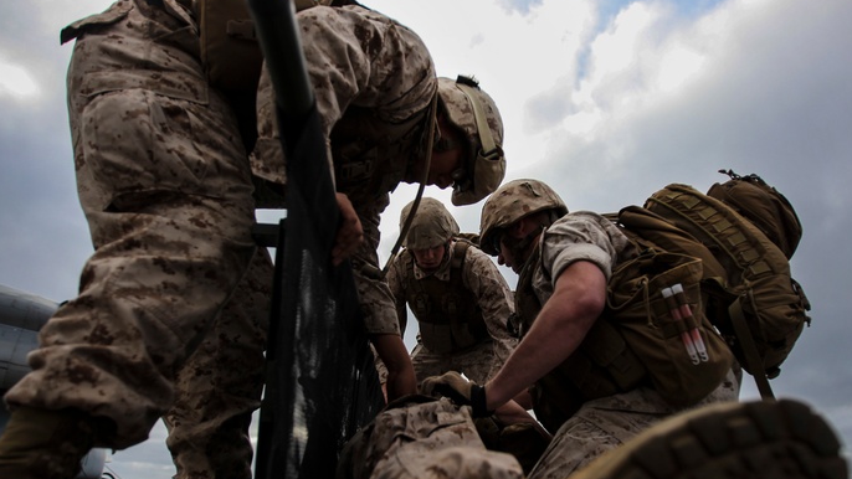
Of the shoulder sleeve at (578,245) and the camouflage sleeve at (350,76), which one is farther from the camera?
The shoulder sleeve lies farther out.
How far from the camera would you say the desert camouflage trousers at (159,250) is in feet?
Depth: 3.5 feet.
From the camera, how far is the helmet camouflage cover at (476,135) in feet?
The depth is 5.8 feet.
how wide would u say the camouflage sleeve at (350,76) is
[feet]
Just about 0.8 feet.
